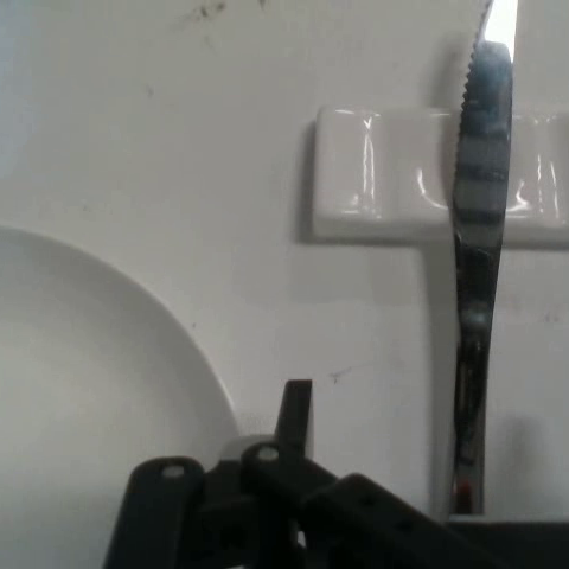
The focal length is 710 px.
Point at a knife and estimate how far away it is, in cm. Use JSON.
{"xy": [481, 177], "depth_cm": 23.2}
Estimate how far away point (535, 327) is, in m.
0.24
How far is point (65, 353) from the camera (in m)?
0.23
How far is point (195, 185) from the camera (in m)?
0.25
